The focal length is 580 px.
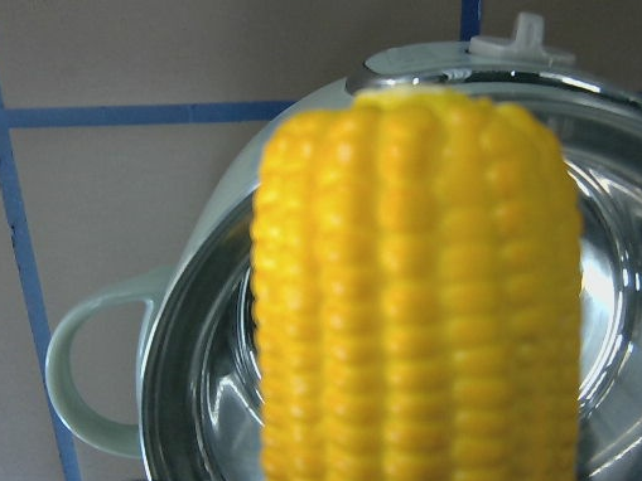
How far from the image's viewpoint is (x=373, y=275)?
85 mm

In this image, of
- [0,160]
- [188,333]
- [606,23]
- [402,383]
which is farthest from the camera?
[0,160]

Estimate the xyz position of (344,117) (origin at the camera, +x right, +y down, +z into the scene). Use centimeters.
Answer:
(0.4, -1.9, 8.9)

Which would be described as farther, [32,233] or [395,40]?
[32,233]

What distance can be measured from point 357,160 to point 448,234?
0.017 meters

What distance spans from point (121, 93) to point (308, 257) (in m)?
0.255

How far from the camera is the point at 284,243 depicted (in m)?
0.091

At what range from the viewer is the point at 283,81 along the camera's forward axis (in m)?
0.306

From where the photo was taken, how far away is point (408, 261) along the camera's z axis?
0.083 metres

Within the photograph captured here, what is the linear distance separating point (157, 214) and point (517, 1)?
22.3 centimetres

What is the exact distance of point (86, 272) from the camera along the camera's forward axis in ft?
1.120

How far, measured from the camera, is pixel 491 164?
8.4cm

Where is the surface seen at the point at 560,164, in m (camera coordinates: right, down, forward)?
(0.038, -0.012, 0.091)

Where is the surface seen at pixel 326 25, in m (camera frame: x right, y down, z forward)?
(0.003, -0.110, 0.298)

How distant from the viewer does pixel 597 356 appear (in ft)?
0.893

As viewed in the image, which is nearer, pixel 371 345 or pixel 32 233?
pixel 371 345

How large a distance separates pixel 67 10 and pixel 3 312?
17.5cm

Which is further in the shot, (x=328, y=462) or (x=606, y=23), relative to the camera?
(x=606, y=23)

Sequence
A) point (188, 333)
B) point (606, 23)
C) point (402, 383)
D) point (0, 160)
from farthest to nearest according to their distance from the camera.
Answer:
point (0, 160)
point (606, 23)
point (188, 333)
point (402, 383)

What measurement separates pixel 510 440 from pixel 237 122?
0.255 m

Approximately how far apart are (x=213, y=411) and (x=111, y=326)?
0.489 feet

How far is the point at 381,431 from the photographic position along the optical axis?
0.284 ft

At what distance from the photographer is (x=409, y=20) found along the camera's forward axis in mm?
296
